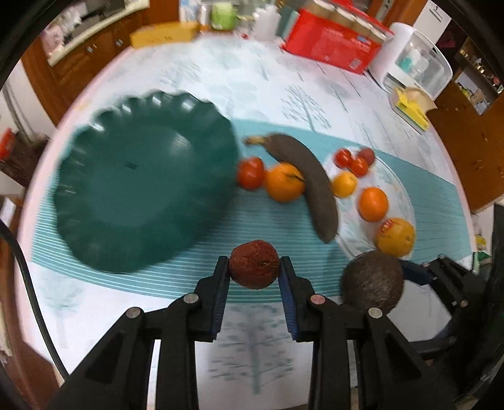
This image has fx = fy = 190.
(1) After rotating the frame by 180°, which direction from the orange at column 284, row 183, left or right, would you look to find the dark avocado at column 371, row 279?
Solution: left
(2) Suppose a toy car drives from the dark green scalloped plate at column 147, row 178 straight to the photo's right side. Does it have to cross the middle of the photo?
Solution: yes
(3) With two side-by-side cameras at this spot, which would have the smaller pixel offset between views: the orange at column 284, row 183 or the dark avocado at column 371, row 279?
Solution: the orange
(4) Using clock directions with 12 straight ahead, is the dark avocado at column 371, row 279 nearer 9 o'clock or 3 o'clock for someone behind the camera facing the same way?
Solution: 3 o'clock
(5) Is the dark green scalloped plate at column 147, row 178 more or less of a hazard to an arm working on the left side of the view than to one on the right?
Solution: more
